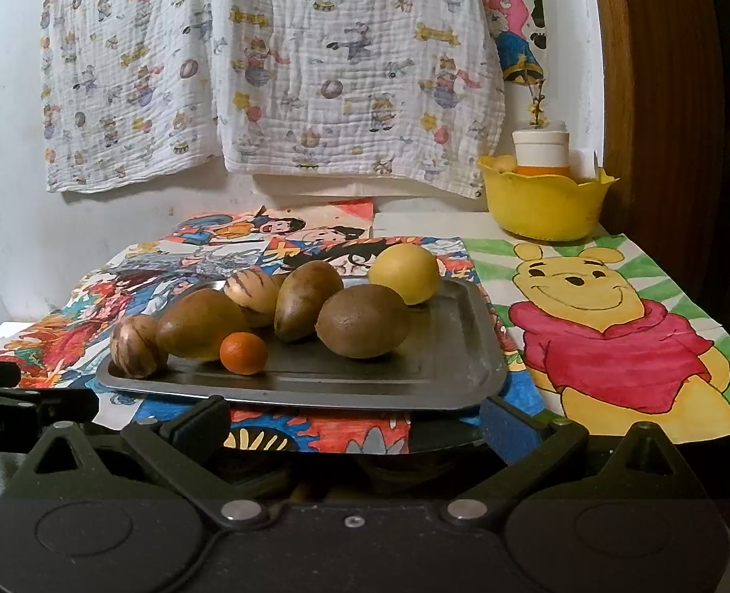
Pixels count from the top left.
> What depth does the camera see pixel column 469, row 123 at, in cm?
54.5 centimeters
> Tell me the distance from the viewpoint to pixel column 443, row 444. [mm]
190 millimeters
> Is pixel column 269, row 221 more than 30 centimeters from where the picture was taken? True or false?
true
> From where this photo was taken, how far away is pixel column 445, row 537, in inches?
1.9 inches
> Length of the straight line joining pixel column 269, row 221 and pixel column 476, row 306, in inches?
17.6 inches
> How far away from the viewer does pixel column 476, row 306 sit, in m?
0.307 meters
